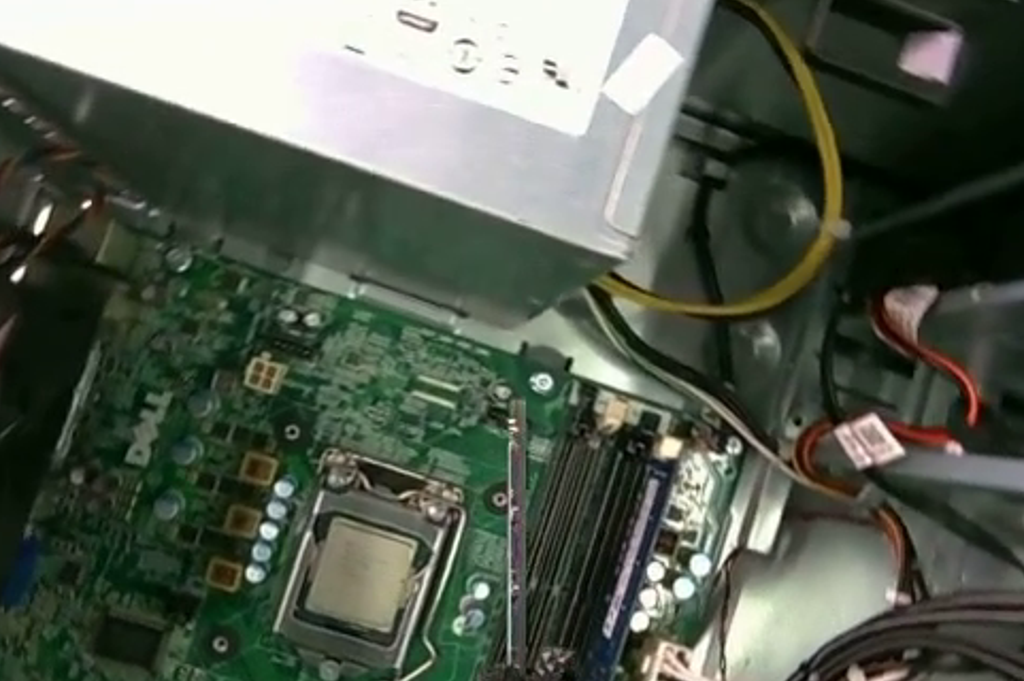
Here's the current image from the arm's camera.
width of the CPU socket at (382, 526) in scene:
5.0 centimeters
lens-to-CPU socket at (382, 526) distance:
28.5 centimeters
